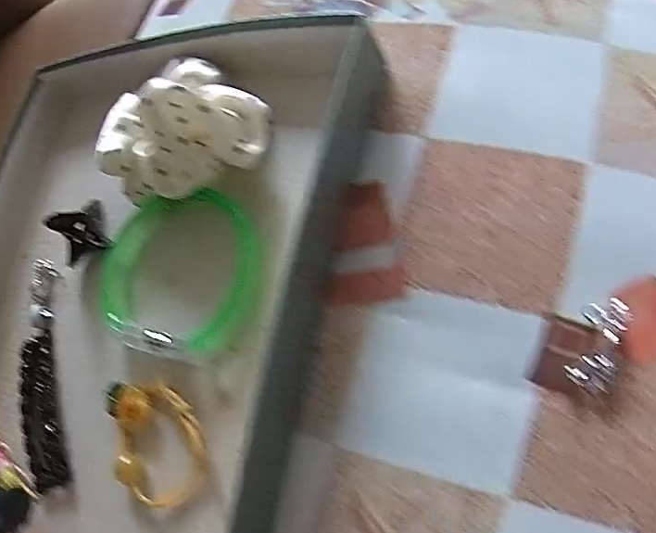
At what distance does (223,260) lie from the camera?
0.239 m

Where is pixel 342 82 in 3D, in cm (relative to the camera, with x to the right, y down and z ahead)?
(0.4, -7.0, 20.9)

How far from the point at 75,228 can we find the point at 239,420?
0.127 metres

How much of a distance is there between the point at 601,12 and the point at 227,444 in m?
0.247

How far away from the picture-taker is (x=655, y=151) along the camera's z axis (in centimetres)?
19.1

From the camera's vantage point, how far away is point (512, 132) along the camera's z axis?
8.47 inches

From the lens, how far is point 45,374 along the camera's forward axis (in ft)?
0.840

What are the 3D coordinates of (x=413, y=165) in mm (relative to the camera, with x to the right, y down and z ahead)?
(33, -41, 226)

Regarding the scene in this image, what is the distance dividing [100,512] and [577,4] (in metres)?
0.316

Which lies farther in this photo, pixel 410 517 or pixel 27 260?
pixel 27 260

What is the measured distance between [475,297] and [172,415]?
0.131m

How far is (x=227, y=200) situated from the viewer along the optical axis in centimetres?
23.3

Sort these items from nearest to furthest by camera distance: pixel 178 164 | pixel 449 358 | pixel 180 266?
pixel 449 358 < pixel 178 164 < pixel 180 266

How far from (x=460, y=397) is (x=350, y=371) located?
4.2 centimetres

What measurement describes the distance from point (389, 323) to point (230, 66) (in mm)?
150

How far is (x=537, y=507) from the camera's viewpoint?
168 mm

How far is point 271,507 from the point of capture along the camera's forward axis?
0.644 feet

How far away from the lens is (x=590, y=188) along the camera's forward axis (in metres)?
0.196

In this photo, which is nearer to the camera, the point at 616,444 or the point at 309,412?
the point at 616,444

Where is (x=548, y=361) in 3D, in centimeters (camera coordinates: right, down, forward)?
(7.5, 3.0, 18.3)

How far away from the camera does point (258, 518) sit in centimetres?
18.7

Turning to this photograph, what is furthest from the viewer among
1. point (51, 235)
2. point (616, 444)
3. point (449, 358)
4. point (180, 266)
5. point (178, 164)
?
point (51, 235)

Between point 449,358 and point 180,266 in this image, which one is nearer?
point 449,358
